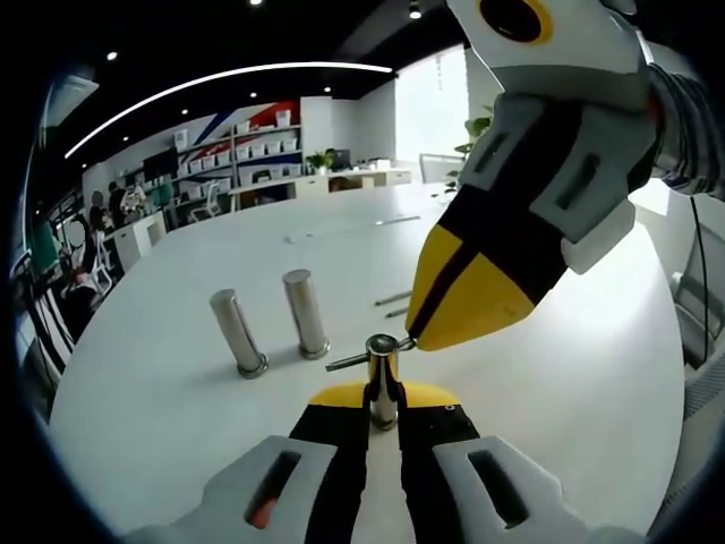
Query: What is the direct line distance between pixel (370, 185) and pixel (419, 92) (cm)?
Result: Best guess: 192.5 centimetres.
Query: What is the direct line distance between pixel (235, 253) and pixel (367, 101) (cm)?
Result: Best guess: 574.7 centimetres.
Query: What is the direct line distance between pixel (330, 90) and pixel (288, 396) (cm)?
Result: Best guess: 611.6 centimetres.
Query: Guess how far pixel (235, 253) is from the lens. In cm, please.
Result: I'd estimate 38.1 centimetres.
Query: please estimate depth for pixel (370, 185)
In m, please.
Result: It's about 3.472 metres away.
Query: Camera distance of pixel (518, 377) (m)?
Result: 0.139 metres.
